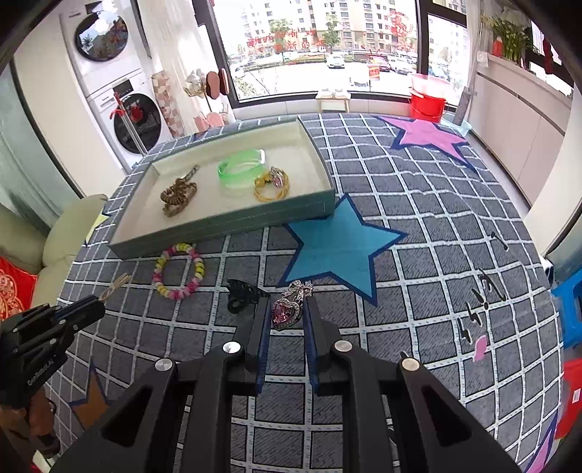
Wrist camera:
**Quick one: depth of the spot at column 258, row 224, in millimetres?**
236 millimetres

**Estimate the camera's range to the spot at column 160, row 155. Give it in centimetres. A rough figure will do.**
44 centimetres

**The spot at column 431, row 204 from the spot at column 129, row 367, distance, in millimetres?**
385 millimetres

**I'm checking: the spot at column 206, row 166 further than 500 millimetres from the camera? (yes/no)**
no

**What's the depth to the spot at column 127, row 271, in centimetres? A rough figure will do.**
24 centimetres

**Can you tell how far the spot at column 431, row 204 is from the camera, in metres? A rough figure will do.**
0.22 metres

